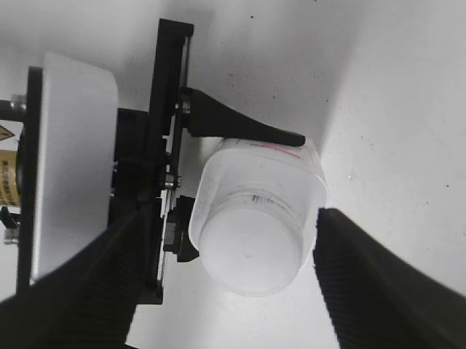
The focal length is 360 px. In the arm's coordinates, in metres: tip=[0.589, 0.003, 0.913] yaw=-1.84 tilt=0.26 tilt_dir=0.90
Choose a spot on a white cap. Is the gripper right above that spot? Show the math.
White cap: pixel (250, 245)
Where the gripper would land: (236, 223)
Error right in the picture ~ 0.004 m
Error up in the picture ~ -0.008 m
Picture right, in the arm's axes = (cos(yaw), sin(yaw)) = (cos(-1.84), sin(-1.84)) = (-0.266, -0.964)
Picture up, in the arm's axes = (-sin(yaw), cos(yaw)) = (0.964, -0.266)
Move = error right * picture right + error up * picture up = 0.004 * (-0.266, -0.964) + (-0.008) * (0.964, -0.266) = (-0.009, -0.002) m
New position = tip + move = (0.589, 0.003) + (-0.009, -0.002) = (0.580, 0.001) m
Length of the move = sqrt((-0.009)**2 + (-0.002)**2) = 0.009 m
Lined up (within 0.02 m)? 0.009 < 0.02, so yes
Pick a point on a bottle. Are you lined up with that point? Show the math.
Bottle: pixel (263, 190)
Where the gripper would land: (236, 223)
Error right in the picture ~ 0.006 m
Error up in the picture ~ 0.007 m
Picture right, in the arm's axes = (cos(yaw), sin(yaw)) = (cos(-1.84), sin(-1.84)) = (-0.266, -0.964)
Picture up, in the arm's axes = (-sin(yaw), cos(yaw)) = (0.964, -0.266)
Move = error right * picture right + error up * picture up = 0.006 * (-0.266, -0.964) + 0.007 * (0.964, -0.266) = (0.005, -0.008) m
New position = tip + move = (0.589, 0.003) + (0.005, -0.008) = (0.594, -0.005) m
Length of the move = sqrt(0.005**2 + (-0.008)**2) = 0.009 m
Lined up (within 0.02 m)? 0.009 < 0.02, so yes
